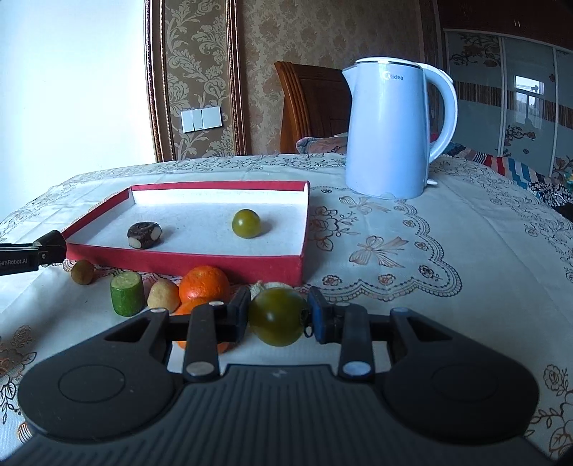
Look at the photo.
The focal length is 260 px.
The surface at (x=322, y=159) is at a depth of 64.1 cm.
The distance from the surface at (x=227, y=440) to the surface at (x=274, y=432) is 0.9 cm.
Looking at the surface at (x=264, y=454) and the surface at (x=254, y=208), the camera sits closer to the surface at (x=264, y=454).
The actual distance between the surface at (x=314, y=219) and the surface at (x=322, y=159) is close to 33.7 cm.
In this image, the surface at (x=314, y=219) is behind the surface at (x=227, y=440) by roughly 31.5 cm.
Of the surface at (x=274, y=432) and the surface at (x=93, y=194), the more remote from the camera is the surface at (x=93, y=194).
The actual distance between the surface at (x=254, y=208) and the surface at (x=93, y=194) is close to 43.3 cm.
